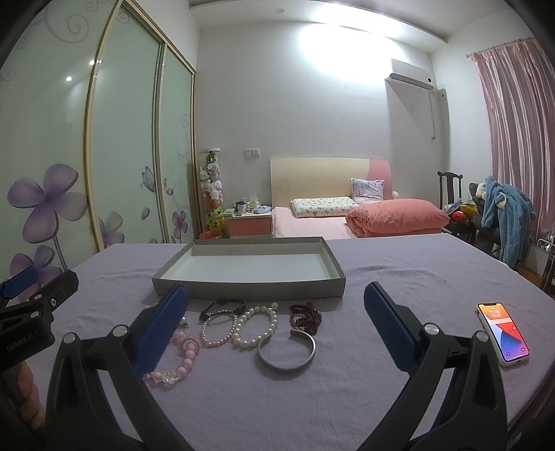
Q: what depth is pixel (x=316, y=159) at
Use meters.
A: 2.3 m.
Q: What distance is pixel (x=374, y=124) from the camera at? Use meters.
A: 2.2 m.
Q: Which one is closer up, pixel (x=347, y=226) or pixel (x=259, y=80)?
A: Pixel (x=347, y=226).
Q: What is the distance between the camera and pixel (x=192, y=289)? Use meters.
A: 0.3 m.
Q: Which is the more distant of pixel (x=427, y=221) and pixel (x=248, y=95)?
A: Pixel (x=248, y=95).
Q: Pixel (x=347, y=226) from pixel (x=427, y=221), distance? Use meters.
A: 0.7 m.
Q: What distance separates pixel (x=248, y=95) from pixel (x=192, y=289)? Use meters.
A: 2.4 m.
